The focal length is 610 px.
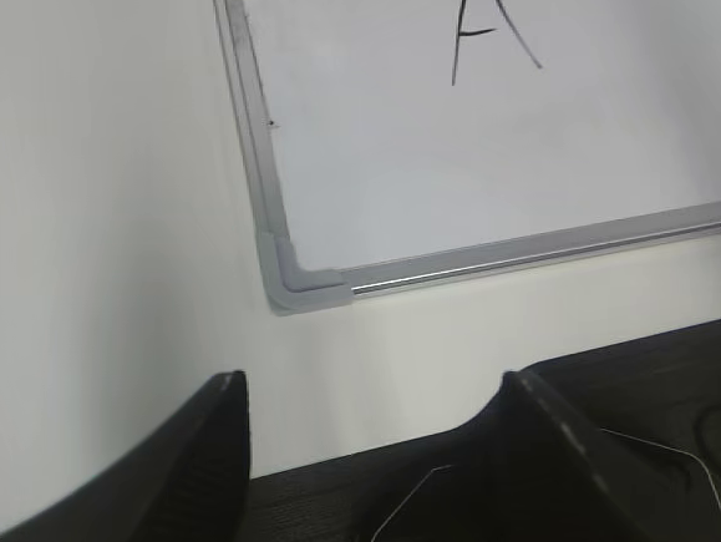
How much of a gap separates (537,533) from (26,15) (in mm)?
417

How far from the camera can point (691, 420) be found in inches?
45.26

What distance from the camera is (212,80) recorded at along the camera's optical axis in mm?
377

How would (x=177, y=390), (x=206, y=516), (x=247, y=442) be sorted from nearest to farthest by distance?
1. (x=206, y=516)
2. (x=247, y=442)
3. (x=177, y=390)

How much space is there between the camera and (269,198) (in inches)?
14.19

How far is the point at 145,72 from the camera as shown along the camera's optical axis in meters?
0.38

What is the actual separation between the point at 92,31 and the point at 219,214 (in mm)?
145

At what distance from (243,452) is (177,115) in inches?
11.80

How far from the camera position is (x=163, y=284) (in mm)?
346

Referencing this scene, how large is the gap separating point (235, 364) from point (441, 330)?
117 mm

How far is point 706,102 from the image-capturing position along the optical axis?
0.40m

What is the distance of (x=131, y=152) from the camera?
1.189 ft

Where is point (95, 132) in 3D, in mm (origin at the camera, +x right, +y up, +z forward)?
(-158, 83, 364)

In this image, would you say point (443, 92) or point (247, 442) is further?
point (443, 92)

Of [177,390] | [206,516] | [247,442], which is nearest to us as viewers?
[206,516]

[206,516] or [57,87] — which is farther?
[57,87]

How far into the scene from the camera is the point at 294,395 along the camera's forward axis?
0.34 m

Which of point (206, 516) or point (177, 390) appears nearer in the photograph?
point (206, 516)

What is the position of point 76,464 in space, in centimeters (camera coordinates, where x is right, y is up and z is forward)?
(-14.7, -10.0, 32.0)

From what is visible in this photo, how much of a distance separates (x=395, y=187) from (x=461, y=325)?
0.09 meters

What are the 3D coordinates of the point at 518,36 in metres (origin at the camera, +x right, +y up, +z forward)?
(0.102, 0.152, 0.398)

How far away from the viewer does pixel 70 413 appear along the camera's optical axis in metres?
0.33

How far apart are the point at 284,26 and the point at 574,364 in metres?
0.27
